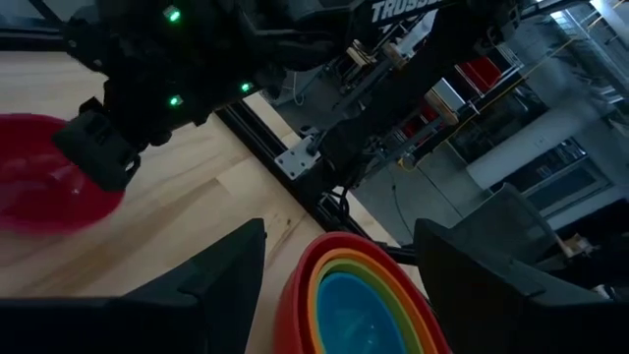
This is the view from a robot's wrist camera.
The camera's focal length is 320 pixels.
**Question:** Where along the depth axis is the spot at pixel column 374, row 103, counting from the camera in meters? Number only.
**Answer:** 0.471

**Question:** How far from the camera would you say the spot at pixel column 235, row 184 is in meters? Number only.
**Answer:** 0.488

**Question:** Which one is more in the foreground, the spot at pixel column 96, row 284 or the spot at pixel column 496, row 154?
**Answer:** spot at pixel column 96, row 284

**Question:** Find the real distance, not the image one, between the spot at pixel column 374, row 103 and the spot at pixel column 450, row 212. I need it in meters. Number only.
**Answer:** 3.679

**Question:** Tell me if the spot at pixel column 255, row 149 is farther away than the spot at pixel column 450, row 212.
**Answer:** No

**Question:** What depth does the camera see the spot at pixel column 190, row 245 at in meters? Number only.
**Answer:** 0.370

